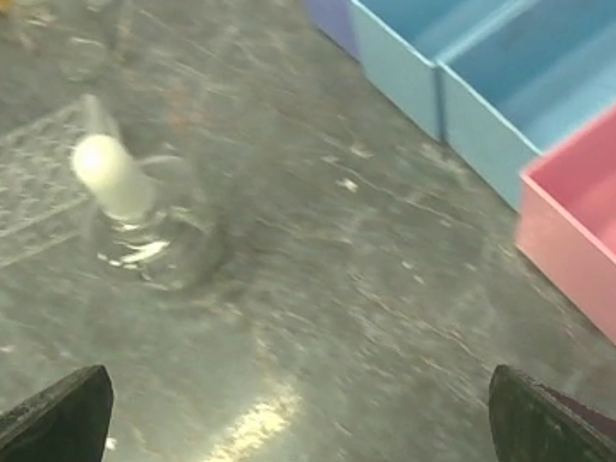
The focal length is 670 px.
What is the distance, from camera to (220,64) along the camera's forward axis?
1.562ft

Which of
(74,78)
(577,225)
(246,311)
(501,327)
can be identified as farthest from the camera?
(74,78)

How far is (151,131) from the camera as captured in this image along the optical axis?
0.463m

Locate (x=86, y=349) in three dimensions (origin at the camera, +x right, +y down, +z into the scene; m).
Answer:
(-0.132, 0.071, 0.396)

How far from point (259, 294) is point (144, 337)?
0.073m

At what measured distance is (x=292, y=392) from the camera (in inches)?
13.97

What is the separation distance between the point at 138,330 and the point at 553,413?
317mm

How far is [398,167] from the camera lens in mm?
405

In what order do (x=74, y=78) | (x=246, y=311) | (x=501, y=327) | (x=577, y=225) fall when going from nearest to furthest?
(x=577, y=225), (x=501, y=327), (x=246, y=311), (x=74, y=78)

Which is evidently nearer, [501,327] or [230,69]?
[501,327]

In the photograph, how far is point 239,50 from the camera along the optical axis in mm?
478

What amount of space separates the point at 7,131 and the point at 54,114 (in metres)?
0.037

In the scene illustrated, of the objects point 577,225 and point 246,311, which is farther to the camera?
point 246,311

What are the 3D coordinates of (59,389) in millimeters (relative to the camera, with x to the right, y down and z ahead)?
(-48, 31, 128)

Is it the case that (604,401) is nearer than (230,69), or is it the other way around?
(604,401)

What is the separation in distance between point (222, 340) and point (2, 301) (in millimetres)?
155

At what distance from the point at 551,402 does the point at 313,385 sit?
9.75 inches

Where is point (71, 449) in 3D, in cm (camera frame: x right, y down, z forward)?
(-4.5, 4.1, 12.3)

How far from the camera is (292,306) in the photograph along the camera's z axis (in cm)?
37.8

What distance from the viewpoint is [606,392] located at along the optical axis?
31.9cm

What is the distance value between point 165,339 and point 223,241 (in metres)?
0.068

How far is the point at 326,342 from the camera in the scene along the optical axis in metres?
0.364

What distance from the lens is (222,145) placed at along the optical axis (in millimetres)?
443
